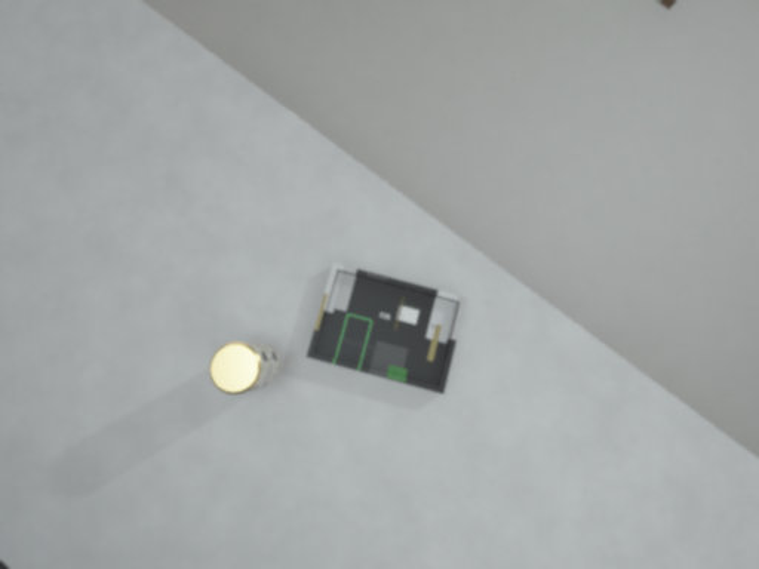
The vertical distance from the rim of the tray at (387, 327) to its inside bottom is 1.4 cm.
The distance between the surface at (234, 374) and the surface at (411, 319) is 27.0 cm.
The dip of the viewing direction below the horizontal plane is 82 deg.
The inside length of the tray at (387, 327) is 19.3 cm.
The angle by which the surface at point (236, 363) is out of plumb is 90 deg.
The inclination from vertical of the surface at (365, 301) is 90 deg.
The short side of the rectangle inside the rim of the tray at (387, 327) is 13.1 cm.
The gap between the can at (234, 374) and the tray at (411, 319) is 4.3 cm.
